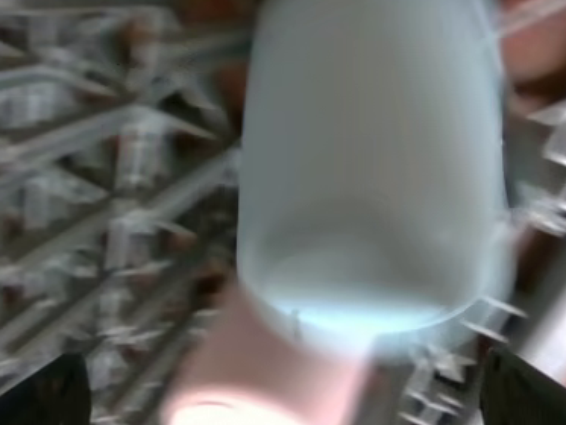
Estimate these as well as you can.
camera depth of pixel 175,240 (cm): 25.1
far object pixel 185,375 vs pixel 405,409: pixel 405,409
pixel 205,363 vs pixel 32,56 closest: pixel 205,363
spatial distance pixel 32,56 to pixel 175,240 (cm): 11.2
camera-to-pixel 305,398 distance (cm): 15.3
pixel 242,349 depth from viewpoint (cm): 16.0
